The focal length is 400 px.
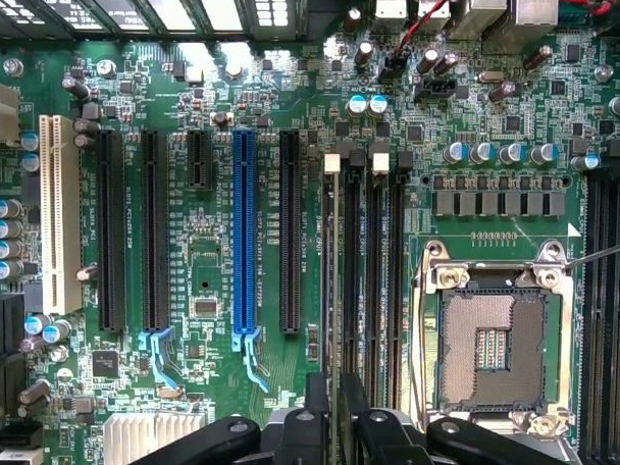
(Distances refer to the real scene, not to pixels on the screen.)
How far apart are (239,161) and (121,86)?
0.216ft

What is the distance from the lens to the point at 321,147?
0.19 metres

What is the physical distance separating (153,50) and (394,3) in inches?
4.29

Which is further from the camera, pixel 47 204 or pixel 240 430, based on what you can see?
pixel 47 204

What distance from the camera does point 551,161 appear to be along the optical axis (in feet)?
0.62

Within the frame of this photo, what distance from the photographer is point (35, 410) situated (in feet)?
0.59

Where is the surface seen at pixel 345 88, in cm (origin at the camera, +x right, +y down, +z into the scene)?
(1.6, -6.7, 18.6)

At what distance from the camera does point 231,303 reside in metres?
0.19

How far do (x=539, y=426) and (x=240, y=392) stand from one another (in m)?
0.14

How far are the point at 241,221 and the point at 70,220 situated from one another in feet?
0.25

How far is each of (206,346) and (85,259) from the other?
2.73 inches

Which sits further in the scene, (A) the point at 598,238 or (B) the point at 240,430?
(A) the point at 598,238

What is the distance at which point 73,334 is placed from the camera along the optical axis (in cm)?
18.5

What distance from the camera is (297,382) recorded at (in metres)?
0.19

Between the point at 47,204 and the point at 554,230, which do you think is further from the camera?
the point at 554,230

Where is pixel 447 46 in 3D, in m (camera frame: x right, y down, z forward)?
(0.063, -0.086, 0.186)

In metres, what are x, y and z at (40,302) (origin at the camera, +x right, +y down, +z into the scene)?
(-0.124, 0.032, 0.180)

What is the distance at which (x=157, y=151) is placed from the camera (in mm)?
176

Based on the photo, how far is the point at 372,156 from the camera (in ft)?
0.59

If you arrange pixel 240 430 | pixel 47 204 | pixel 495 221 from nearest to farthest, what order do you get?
pixel 240 430 → pixel 47 204 → pixel 495 221

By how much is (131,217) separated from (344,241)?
0.10 metres

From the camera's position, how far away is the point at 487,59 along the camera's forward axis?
0.19m

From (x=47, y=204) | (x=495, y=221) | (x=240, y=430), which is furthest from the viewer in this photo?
(x=495, y=221)
